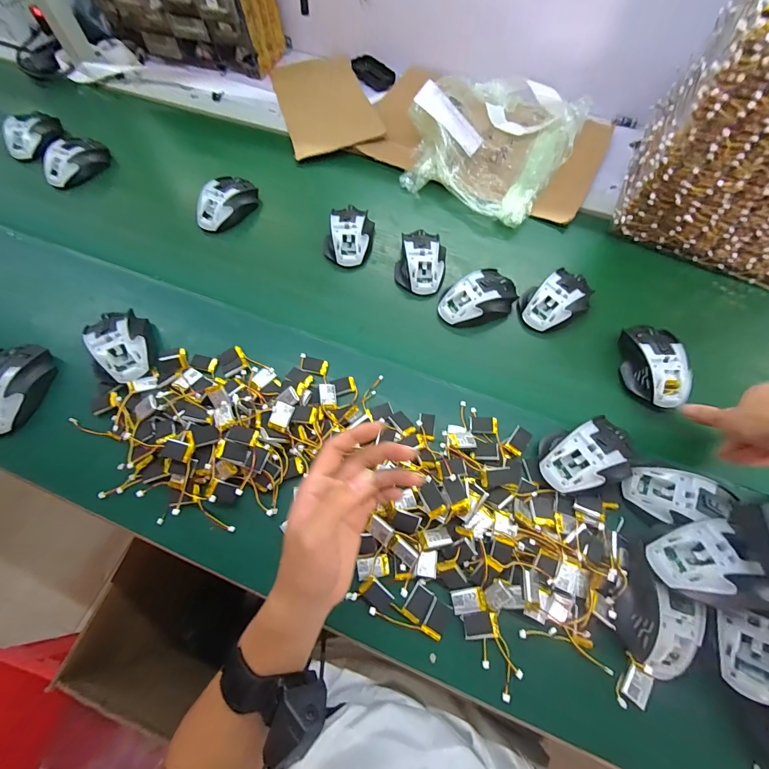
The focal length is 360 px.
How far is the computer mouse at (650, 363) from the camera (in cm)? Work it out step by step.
Endpoints: (655, 328), (655, 408)
Real size ≈ 10.3 cm
Size in pixels = 408 − 328 = 80 px
Depth = focal length × real size / size in pixels = 360 × 10.3 / 80 = 46.4 cm
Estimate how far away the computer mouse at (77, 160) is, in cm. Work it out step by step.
Endpoints: (42, 163), (111, 163)
Real size ≈ 12.2 cm
Size in pixels = 111 − 42 = 69 px
Depth = focal length × real size / size in pixels = 360 × 12.2 / 69 = 63.7 cm
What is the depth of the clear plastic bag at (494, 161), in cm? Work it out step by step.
Endpoints: (413, 97), (571, 154)
Real size ≈ 29.6 cm
Size in pixels = √((571 − 413)² + (154 − 97)²) = 168 px
Depth = focal length × real size / size in pixels = 360 × 29.6 / 168 = 63.4 cm
